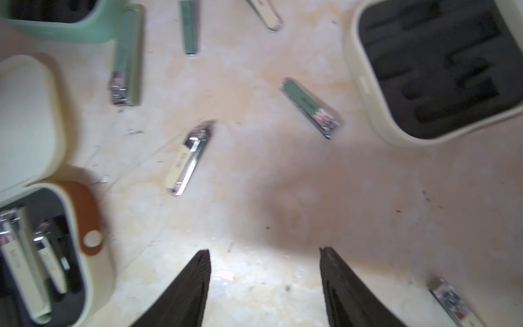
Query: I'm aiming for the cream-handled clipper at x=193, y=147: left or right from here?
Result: Easy: left.
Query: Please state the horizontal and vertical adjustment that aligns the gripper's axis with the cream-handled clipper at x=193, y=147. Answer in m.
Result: Go 0.056 m to the left and 0.031 m up.
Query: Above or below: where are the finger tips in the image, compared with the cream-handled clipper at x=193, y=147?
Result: The finger tips appear below the cream-handled clipper at x=193, y=147 in the image.
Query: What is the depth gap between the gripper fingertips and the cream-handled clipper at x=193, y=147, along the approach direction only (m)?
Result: Close to 0.077 m.
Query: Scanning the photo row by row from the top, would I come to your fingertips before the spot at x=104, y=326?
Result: Yes.
